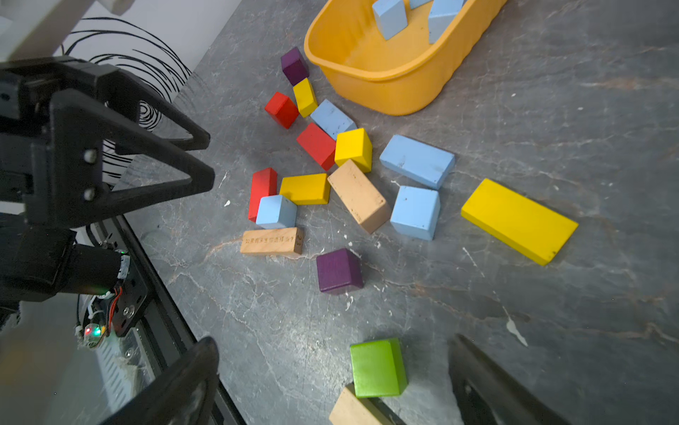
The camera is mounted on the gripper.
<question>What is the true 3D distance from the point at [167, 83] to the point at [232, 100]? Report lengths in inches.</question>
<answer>Looks like 11.7 inches.</answer>
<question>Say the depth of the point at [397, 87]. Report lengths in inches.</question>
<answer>It's about 8.3 inches away.</answer>
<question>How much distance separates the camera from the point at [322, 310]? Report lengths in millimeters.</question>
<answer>Estimated at 219 millimeters.</answer>
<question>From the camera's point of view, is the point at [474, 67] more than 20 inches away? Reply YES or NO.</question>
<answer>NO</answer>
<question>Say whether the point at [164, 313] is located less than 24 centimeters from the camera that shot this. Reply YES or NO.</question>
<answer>NO</answer>
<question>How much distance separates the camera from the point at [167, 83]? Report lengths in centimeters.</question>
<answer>Its depth is about 58.1 centimeters.</answer>
